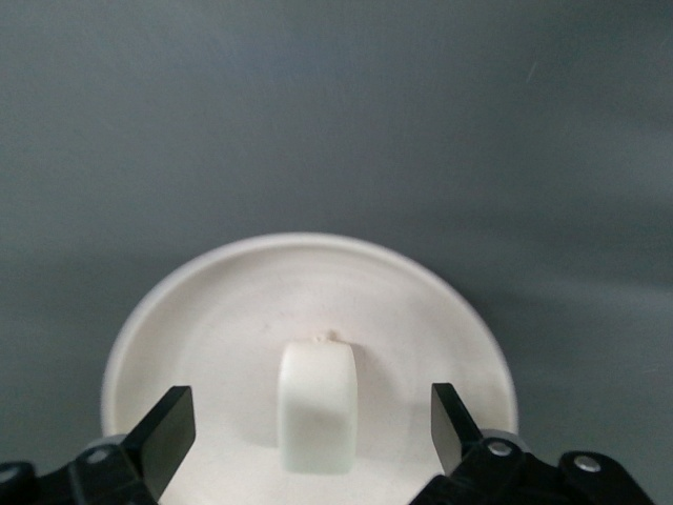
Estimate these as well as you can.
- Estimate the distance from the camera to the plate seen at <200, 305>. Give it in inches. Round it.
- 8 inches
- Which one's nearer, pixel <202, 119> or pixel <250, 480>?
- pixel <202, 119>
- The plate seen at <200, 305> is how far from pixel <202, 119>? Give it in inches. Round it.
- 4 inches
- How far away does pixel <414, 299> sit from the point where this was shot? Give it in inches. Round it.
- 8 inches
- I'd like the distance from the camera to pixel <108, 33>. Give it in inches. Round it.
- 7 inches
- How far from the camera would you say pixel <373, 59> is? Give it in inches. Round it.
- 7 inches
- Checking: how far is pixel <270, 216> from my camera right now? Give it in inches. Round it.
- 8 inches
